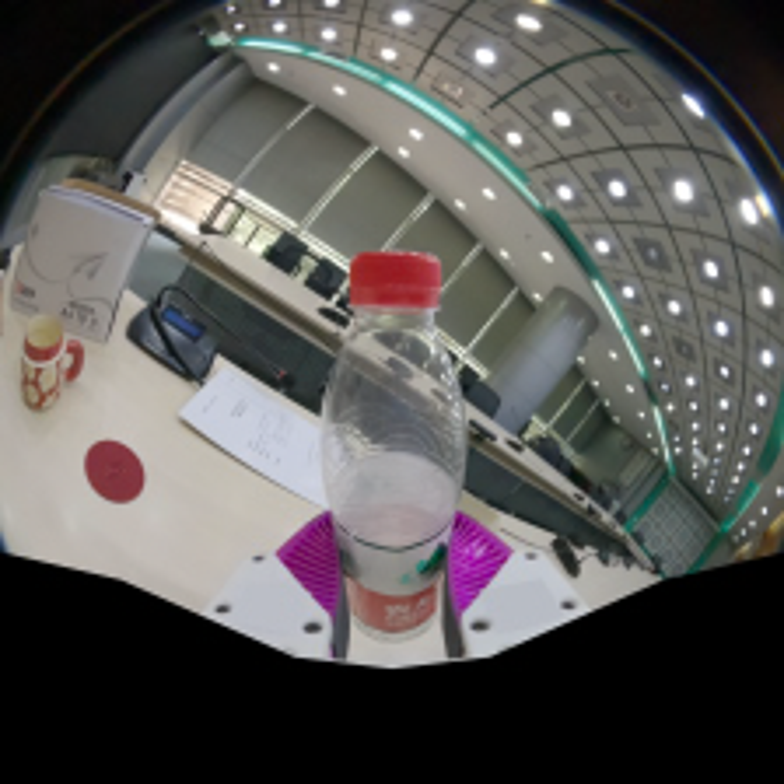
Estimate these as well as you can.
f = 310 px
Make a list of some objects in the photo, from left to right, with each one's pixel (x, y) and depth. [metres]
1. white paper sheet: [246, 421], 0.488 m
2. black office chair: [285, 253], 3.906 m
3. black office chair: [327, 278], 4.211 m
4. black office chair: [467, 379], 6.152 m
5. black office chair: [477, 393], 3.532 m
6. black office chair: [547, 449], 3.809 m
7. black office chair: [600, 495], 6.578 m

